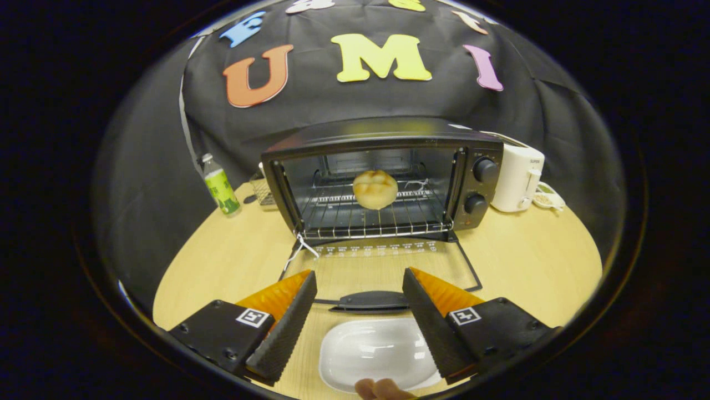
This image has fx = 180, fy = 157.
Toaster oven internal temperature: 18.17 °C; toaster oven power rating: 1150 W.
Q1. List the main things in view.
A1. Toaster oven, round bread-like item, bottle, white dish, white appliance, colourful letters, table, gripper jaws, fingertips

Q2. Which is further off, the table at <233, 261> or the surface at <354, 113>?
A2. surface at <354, 113>

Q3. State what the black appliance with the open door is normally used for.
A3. Baking or toasting food

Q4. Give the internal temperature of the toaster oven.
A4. 18.17 °C

Q5. Which is the more faraway one, the round bread roll at <375, 189> or the green-labelled bottle at <221, 186>?
A5. green-labelled bottle

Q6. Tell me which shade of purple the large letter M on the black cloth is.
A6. The letter M isn't purple; it's yellow.

Q7. Estimate the distance from the camera to the surface at <343, 118>. I need it in metres.
A7. 0.515

